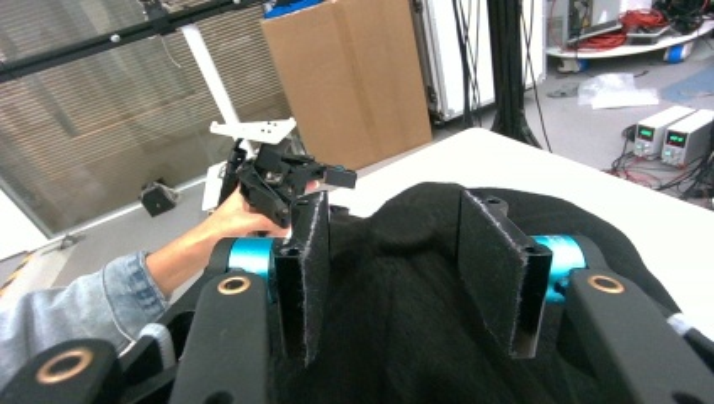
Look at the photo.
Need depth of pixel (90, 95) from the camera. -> Looks like 91.2 inches.
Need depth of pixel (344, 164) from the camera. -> Looks like 78.0 inches.
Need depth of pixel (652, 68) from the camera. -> Looks like 89.4 inches.
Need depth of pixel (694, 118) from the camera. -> Looks like 56.9 inches.
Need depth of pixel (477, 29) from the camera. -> Looks like 57.0 inches.
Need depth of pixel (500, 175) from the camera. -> Looks like 22.8 inches.
